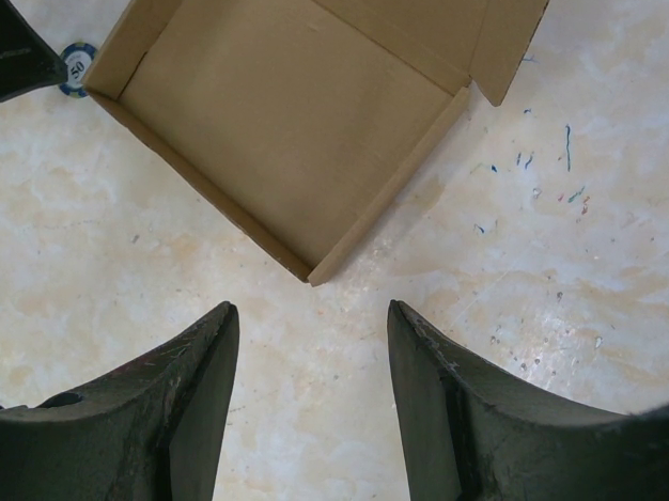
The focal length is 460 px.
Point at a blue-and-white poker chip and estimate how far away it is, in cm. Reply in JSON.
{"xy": [77, 55], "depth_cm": 33.1}
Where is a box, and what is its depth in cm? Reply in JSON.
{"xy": [289, 89], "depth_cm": 28.7}
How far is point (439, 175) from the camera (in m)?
0.263
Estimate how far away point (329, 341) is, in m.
0.278
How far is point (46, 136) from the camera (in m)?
0.337
